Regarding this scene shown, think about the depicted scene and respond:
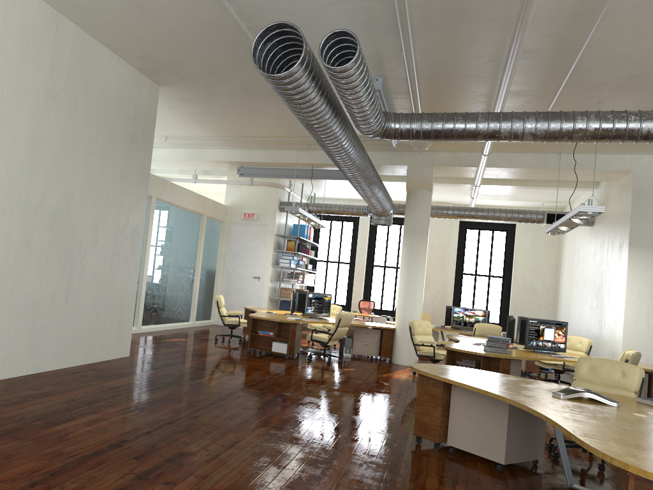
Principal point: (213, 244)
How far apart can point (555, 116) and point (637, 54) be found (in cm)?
119

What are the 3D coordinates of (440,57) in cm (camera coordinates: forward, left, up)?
(703, -283, 233)

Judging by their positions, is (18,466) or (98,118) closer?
(18,466)

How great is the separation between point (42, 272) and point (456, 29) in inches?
220

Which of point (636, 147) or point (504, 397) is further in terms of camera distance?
point (636, 147)

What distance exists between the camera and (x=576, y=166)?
10.6 m

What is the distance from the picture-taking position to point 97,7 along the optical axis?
668 centimetres

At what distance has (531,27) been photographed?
6033 millimetres

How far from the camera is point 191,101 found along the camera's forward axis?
9.98 meters

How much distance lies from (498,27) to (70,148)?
5.19m

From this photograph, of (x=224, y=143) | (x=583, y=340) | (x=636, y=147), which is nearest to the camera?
(x=636, y=147)

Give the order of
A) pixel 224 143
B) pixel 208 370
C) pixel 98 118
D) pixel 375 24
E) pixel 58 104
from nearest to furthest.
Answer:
pixel 375 24 → pixel 58 104 → pixel 98 118 → pixel 208 370 → pixel 224 143

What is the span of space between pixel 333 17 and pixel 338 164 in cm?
284

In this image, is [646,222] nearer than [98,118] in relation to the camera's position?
No

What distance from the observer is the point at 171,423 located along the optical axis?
540 centimetres

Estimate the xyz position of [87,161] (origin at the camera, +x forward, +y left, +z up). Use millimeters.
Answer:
(7675, 1717, 1129)

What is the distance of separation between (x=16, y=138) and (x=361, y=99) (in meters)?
3.81

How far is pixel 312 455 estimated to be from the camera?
4.89 meters

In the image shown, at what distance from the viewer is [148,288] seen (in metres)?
12.9

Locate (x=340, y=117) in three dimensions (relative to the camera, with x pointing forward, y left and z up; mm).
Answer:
(6946, -1564, 1563)

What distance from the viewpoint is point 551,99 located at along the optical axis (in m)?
8.04

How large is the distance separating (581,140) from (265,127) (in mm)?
5827

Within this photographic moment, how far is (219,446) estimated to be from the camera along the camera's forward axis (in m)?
4.86
